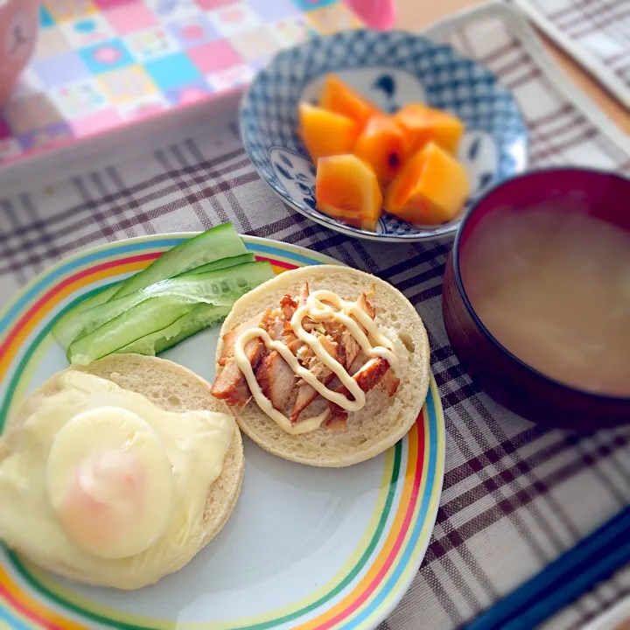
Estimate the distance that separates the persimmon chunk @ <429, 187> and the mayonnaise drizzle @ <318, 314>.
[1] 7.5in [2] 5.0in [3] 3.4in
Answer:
3
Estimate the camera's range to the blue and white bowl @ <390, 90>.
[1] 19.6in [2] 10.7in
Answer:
1
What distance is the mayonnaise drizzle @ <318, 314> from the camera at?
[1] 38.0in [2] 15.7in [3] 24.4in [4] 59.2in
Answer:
2
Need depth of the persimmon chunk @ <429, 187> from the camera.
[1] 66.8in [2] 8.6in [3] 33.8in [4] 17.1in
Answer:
4
